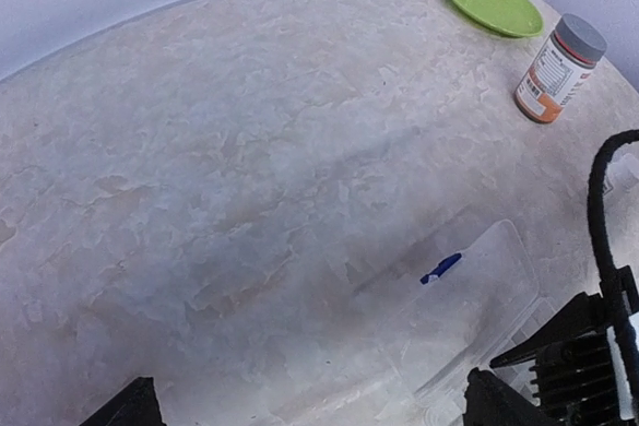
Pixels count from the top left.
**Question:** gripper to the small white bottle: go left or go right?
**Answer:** right

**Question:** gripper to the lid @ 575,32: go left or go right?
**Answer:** right

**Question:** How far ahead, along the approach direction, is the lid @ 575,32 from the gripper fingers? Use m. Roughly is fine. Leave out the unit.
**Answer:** 0.23

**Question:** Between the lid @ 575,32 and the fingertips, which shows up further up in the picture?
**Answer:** the lid @ 575,32

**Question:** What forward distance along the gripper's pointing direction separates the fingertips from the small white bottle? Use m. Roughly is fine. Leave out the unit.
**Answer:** 0.18

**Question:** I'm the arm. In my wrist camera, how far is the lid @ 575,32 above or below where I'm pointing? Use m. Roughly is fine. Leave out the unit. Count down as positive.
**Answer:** -0.11

